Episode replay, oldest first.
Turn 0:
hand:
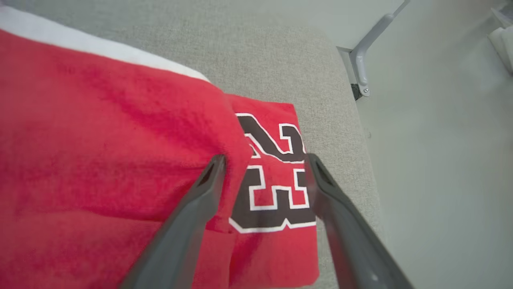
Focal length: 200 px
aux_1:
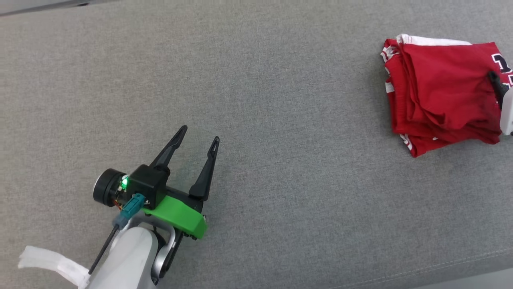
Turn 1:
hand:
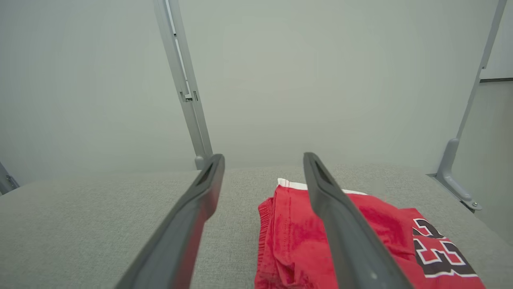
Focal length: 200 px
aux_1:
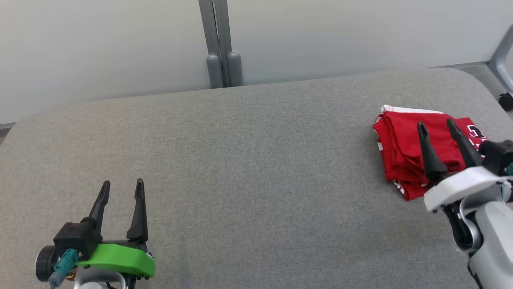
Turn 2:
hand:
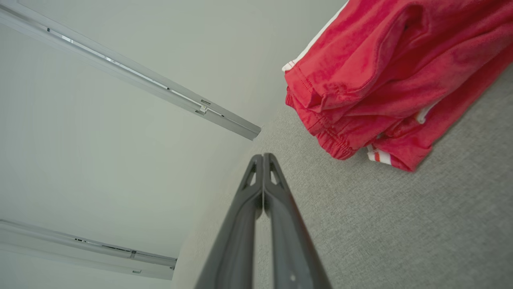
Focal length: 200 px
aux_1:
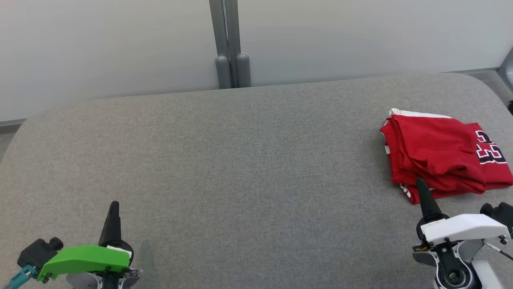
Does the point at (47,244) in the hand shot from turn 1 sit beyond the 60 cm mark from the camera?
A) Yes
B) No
B)

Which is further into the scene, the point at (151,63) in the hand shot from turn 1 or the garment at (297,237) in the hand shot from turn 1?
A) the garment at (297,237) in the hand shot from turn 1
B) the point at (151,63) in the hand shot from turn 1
B)

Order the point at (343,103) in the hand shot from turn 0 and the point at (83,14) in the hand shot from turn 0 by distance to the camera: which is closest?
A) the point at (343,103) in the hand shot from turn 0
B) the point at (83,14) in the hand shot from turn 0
B)

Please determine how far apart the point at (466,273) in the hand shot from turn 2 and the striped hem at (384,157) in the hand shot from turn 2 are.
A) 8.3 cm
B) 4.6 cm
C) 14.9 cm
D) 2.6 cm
A)

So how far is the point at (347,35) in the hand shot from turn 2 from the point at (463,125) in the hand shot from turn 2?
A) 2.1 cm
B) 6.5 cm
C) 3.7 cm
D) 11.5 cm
D)

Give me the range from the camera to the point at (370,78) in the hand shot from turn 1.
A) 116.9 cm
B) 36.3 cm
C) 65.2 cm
C)

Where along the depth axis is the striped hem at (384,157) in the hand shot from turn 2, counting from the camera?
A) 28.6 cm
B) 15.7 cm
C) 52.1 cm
B)

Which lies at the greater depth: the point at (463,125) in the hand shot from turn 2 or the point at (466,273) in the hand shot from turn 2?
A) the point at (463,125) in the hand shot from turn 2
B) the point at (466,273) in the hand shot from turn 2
A)

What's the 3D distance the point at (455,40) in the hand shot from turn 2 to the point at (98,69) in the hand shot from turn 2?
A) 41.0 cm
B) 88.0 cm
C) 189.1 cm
B)

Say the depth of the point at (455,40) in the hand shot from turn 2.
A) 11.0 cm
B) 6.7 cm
A)

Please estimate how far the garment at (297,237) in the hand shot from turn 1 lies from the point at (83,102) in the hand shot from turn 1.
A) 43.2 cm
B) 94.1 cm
B)

